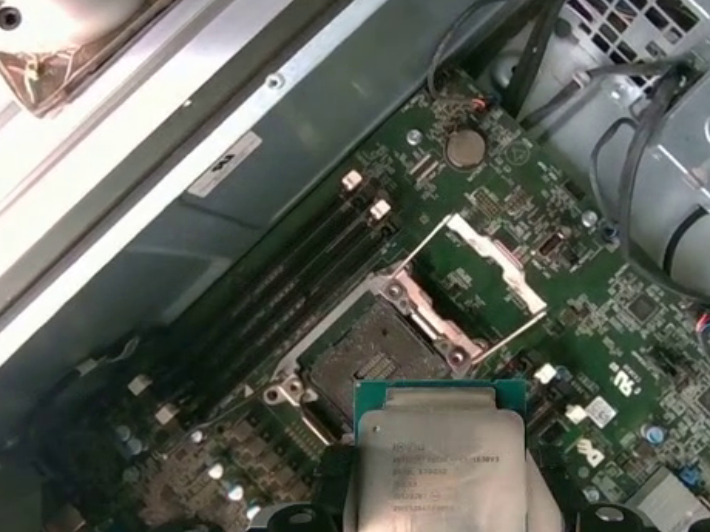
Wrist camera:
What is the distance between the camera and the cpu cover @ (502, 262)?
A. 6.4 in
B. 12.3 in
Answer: B.
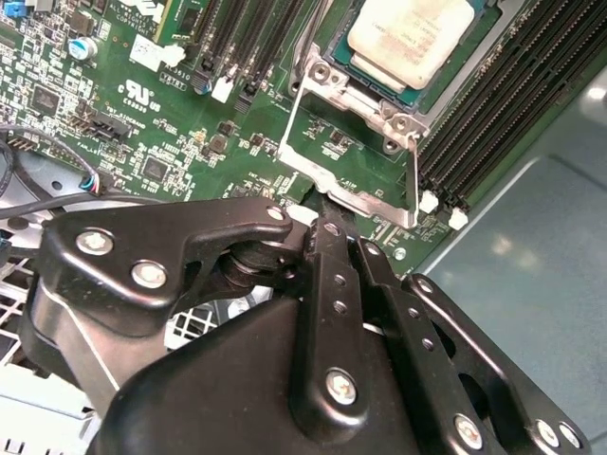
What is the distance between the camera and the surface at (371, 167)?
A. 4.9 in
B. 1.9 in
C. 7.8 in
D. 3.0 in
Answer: C.
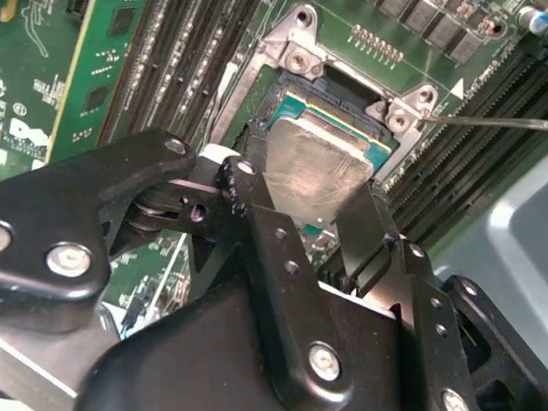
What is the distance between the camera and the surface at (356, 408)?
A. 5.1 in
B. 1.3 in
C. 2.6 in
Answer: C.
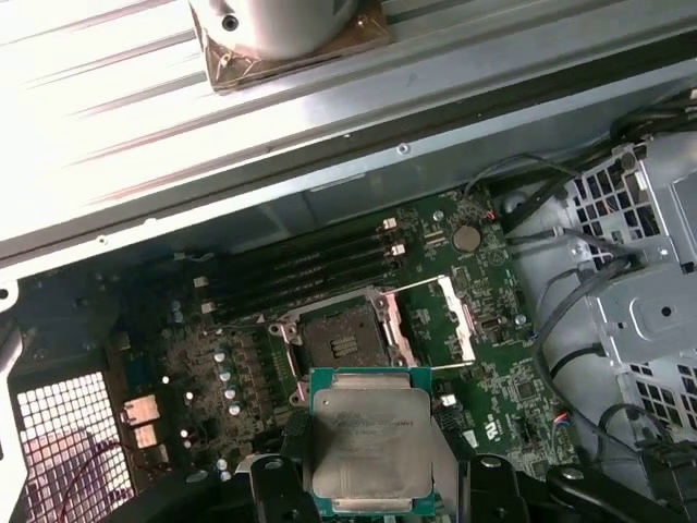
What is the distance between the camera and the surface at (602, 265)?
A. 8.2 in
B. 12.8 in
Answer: B.
